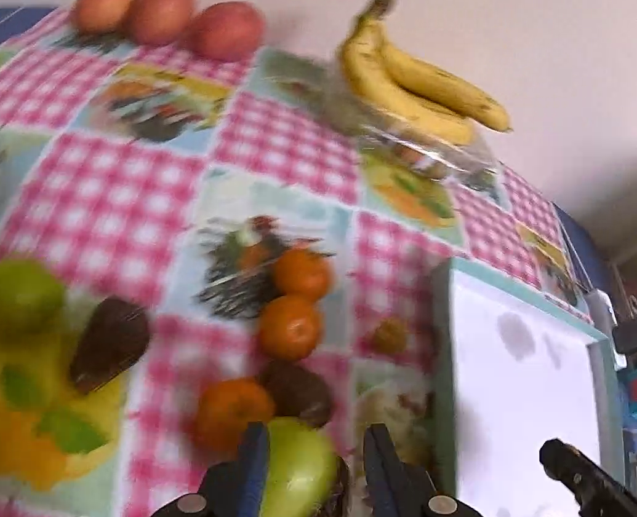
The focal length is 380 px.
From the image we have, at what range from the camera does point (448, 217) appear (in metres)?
0.365

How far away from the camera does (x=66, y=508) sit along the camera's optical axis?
12.2 centimetres

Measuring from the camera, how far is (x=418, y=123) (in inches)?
13.18

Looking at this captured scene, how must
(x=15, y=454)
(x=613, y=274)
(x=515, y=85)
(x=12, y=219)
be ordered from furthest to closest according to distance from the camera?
1. (x=613, y=274)
2. (x=515, y=85)
3. (x=12, y=219)
4. (x=15, y=454)

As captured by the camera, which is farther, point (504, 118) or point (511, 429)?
point (504, 118)

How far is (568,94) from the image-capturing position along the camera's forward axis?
426mm

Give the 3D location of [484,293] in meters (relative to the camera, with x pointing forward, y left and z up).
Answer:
(0.320, -0.151, -0.027)

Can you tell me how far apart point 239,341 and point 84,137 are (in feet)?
0.659

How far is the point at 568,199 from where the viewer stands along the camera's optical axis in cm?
57.3

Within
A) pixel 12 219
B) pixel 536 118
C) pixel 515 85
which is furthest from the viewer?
pixel 536 118

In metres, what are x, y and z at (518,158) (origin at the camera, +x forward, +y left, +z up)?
(0.530, -0.314, 0.173)

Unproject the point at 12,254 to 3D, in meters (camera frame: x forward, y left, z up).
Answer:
(0.177, 0.187, 0.013)

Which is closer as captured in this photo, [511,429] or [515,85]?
[511,429]

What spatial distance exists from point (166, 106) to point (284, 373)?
0.802 feet

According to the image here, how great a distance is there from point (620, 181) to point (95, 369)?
30.46 inches

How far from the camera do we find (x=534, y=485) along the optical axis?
243mm

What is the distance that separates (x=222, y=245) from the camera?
0.244 metres

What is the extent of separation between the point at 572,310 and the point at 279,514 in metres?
0.446

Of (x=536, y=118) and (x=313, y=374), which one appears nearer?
(x=313, y=374)

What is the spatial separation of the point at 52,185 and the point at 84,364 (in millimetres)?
139

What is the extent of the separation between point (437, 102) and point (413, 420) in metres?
0.323

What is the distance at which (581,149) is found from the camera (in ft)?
1.607

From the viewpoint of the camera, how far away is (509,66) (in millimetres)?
418
